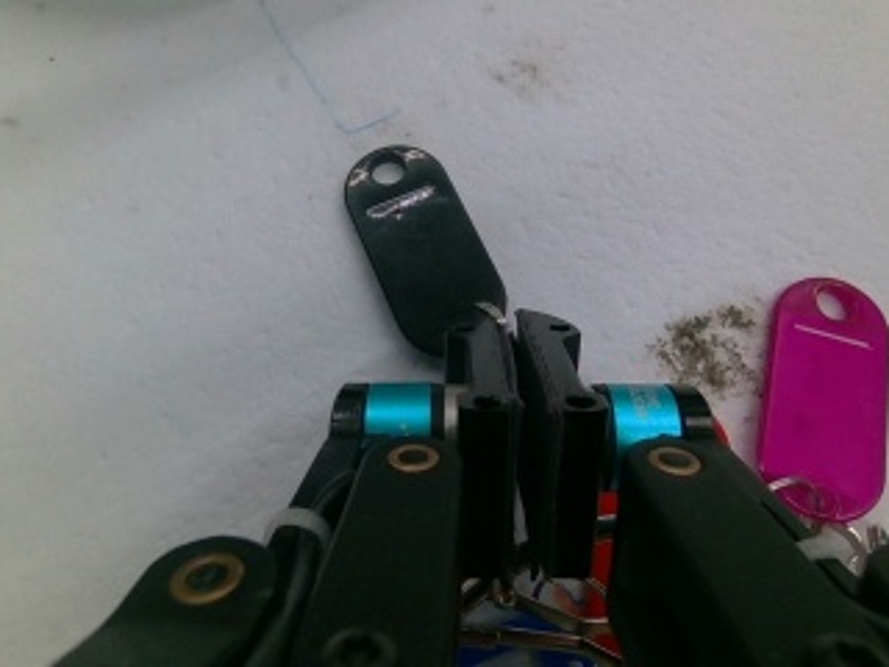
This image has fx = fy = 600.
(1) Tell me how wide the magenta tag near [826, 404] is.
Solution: 2.3 cm
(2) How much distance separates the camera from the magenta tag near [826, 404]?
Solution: 11.0 cm
